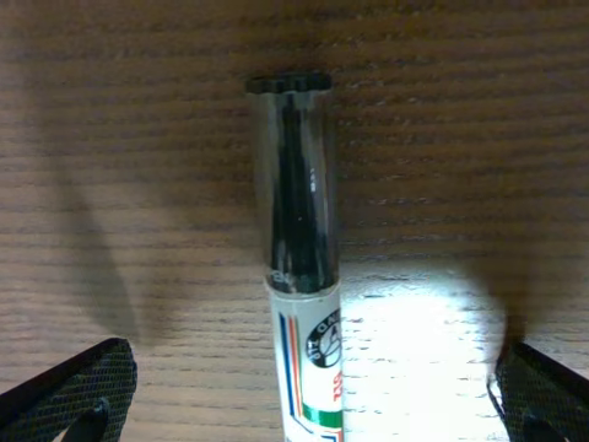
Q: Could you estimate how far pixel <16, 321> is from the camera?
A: 0.105 metres from the camera.
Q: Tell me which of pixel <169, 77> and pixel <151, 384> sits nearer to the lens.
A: Pixel <169, 77> is the nearer one.
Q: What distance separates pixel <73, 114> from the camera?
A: Approximately 0.081 metres.
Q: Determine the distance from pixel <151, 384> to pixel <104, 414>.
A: They're about 0.023 metres apart.
